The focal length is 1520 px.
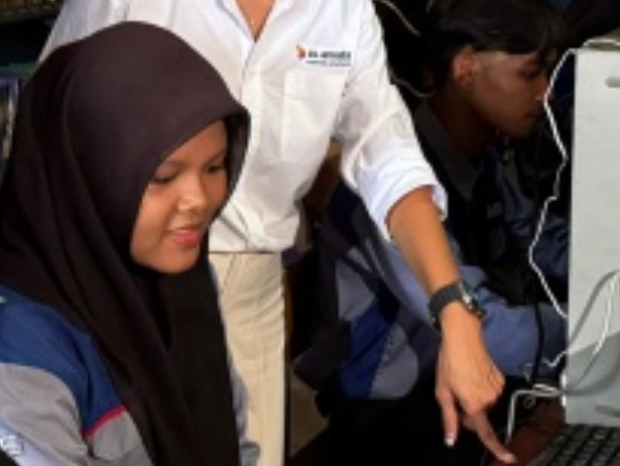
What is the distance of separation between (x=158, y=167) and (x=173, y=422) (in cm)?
24

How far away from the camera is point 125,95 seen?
4.70 ft

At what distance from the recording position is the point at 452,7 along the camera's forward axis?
7.53 feet

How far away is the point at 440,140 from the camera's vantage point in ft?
7.27

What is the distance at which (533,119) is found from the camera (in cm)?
229

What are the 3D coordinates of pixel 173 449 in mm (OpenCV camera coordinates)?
(-128, 203, 1439)

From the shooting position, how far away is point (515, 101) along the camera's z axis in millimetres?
2257

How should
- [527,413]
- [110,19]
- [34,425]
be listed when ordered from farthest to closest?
[110,19], [527,413], [34,425]

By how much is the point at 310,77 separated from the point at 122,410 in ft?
2.68

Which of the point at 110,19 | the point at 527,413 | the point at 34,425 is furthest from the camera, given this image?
the point at 110,19

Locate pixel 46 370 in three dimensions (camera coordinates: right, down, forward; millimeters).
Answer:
(-228, 119, 1321)

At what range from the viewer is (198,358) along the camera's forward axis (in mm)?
1522

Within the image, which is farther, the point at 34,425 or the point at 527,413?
the point at 527,413

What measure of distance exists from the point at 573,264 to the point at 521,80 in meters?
0.79

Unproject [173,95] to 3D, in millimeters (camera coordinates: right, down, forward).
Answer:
(-130, -131, 1439)

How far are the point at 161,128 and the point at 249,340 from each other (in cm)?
80

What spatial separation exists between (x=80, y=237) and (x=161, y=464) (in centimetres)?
23

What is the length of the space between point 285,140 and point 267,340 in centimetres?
31

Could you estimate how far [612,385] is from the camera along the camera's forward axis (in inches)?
59.2

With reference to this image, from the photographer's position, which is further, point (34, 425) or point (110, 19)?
point (110, 19)

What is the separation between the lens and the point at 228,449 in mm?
1541

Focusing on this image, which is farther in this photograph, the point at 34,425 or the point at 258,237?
the point at 258,237

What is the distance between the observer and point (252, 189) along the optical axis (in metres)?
2.10
